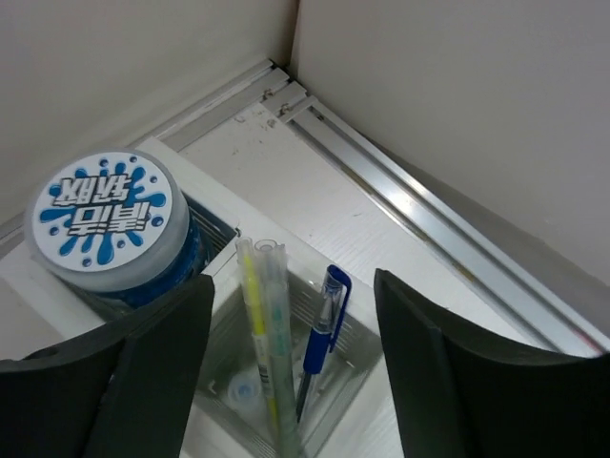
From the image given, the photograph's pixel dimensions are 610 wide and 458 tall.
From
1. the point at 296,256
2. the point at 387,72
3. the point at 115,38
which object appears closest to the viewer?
the point at 296,256

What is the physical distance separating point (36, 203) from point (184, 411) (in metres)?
0.107

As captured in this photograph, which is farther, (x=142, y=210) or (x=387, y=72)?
(x=387, y=72)

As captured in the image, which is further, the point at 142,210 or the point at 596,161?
the point at 596,161

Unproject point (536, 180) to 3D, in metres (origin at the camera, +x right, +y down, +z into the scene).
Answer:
(0.193, -0.043, 0.314)

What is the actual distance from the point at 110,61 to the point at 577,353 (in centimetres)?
45.8

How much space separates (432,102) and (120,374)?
338 mm

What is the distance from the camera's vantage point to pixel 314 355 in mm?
175

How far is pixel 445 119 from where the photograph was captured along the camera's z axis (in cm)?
34.1

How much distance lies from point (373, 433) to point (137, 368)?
24.5cm

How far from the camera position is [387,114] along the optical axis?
1.267 feet

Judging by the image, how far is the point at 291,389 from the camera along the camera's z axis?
20.4 cm

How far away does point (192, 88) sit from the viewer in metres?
0.398

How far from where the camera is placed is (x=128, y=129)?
37.8 centimetres

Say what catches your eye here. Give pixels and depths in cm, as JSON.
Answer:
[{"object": "pale-yellow stick", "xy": [251, 305], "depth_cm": 17.9}, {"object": "glossy blue pen", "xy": [320, 333], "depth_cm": 17.0}, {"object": "white slatted box", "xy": [205, 176], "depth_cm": 20.7}]

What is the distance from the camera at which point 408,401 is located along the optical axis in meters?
0.102

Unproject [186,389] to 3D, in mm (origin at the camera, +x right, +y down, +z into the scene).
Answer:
(-37, 48, 114)

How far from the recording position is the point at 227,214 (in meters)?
0.196
